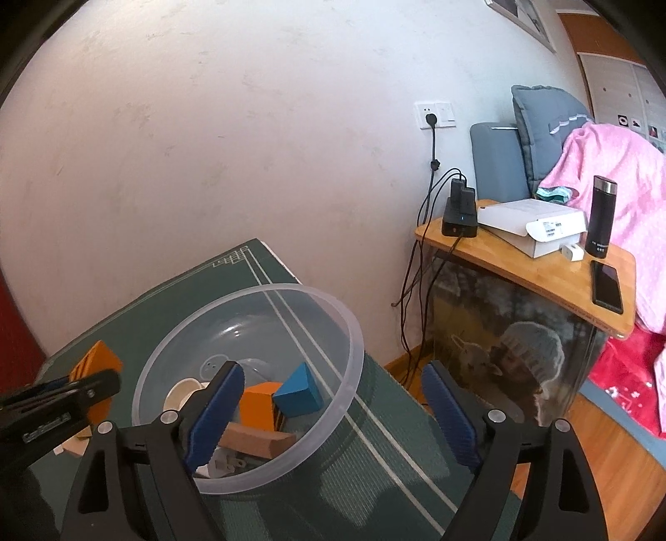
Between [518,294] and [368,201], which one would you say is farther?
[368,201]

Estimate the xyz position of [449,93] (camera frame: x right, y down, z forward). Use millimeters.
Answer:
(374, -650, 586)

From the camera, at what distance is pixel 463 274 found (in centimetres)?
60.3

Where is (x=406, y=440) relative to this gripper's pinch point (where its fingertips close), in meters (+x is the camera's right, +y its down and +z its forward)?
(0.046, 0.061, 0.015)

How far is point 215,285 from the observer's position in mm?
410

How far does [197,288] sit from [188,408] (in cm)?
40.4

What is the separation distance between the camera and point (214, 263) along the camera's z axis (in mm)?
496

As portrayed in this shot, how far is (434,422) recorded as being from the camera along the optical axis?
14.9cm

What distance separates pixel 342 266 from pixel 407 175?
32.3cm

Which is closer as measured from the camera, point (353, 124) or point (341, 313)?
point (341, 313)

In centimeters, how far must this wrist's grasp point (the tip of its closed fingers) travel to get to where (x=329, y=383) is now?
7.9

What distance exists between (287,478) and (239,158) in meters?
0.567

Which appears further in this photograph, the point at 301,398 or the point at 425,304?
the point at 425,304

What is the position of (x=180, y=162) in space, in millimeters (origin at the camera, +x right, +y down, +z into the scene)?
(-331, -280, 427)

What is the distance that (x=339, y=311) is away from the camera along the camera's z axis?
22.2 cm

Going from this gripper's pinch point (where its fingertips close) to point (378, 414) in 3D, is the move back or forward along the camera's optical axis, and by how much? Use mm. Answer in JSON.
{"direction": "forward", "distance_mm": 37}

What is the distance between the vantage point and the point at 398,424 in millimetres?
155

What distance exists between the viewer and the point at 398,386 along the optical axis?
0.596 ft

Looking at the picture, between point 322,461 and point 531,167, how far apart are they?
1022 millimetres

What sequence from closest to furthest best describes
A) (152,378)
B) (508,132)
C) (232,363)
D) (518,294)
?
(232,363) < (152,378) < (518,294) < (508,132)

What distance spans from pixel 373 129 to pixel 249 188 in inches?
13.75

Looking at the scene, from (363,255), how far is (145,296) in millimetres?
568

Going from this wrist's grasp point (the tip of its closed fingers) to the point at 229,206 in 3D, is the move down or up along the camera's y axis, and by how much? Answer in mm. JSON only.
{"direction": "up", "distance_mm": 228}

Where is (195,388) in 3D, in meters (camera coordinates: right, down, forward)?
(-0.121, 0.084, 0.189)

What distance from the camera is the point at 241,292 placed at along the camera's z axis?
0.292m

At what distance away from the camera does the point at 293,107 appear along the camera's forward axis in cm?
47.1

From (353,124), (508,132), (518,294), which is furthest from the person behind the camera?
(508,132)
